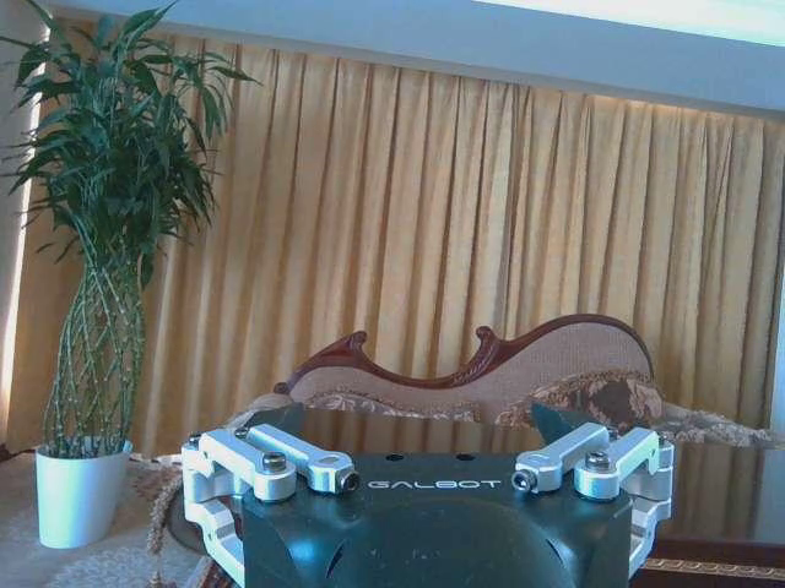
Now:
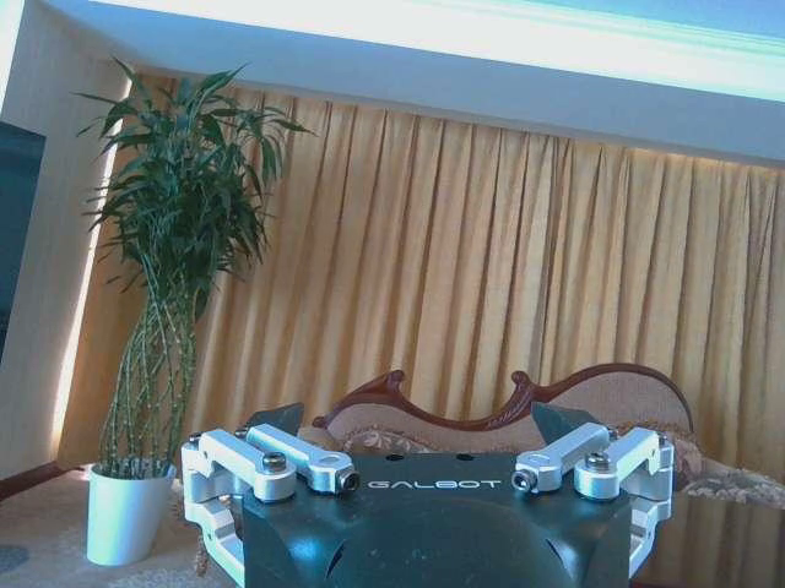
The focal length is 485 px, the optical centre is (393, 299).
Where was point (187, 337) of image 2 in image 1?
[133, 307]
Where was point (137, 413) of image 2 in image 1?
[84, 389]
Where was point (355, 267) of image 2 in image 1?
[312, 227]
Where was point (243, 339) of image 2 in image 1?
[197, 307]
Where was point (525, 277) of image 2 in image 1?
[488, 231]
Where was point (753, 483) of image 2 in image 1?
[710, 423]
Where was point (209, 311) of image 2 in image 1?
[157, 279]
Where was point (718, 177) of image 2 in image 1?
[677, 124]
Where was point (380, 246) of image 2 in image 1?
[338, 204]
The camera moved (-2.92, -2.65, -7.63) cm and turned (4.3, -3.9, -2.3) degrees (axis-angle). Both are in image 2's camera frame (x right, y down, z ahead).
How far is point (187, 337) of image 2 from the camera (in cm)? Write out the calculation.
Same point in image 1: (133, 307)
Lens distortion: small
Without the rotation = (133, 307) rotated by (-4.3, 3.9, 2.3) degrees = (172, 333)
Disparity in x = 172 - 187 = -15 px
Pixels from centre = 172 - 393 = -221 px
Depth = (focal length · move right - pixels from centre · move ahead) / disparity = (485 · (-2.92) - (-221) · (-7.63)) / (-15) = (-1416.2 - 1686.23) / (-15) = -3102.43 / (-15) = 206.8 cm
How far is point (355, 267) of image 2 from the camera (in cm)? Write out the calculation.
Same point in image 1: (312, 227)
Lens distortion: small
Without the rotation = (312, 227) rotated by (-4.3, 3.9, 2.3) degrees = (348, 262)
Disparity in x = 348 - 355 = -7 px, too small to triangulate
Depth by eye ≈ 272.9 cm
